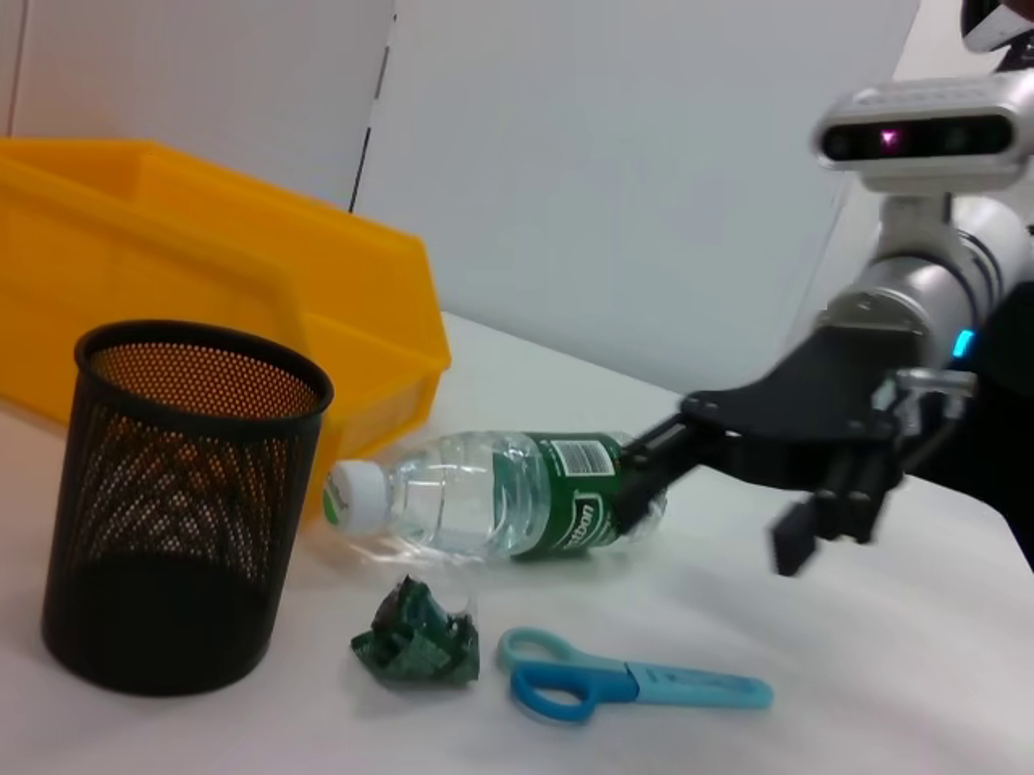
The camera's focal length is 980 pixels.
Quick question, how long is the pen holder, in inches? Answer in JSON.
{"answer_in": 5.1}

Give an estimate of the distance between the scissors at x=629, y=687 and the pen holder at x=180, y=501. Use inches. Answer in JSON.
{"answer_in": 7.6}

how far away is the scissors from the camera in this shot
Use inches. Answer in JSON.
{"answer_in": 15.6}

